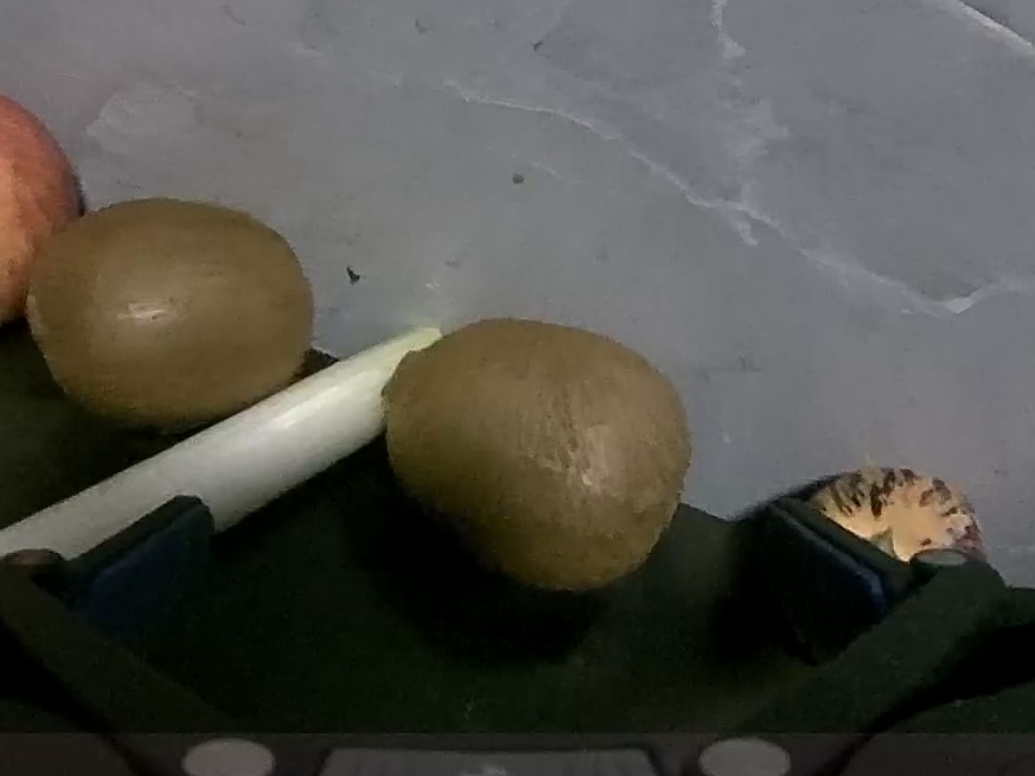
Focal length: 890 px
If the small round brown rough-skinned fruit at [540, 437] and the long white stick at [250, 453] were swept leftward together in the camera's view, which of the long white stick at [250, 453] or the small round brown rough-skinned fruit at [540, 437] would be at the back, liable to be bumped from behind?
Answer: The small round brown rough-skinned fruit
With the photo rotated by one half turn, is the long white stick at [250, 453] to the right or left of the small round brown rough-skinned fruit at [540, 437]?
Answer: Right
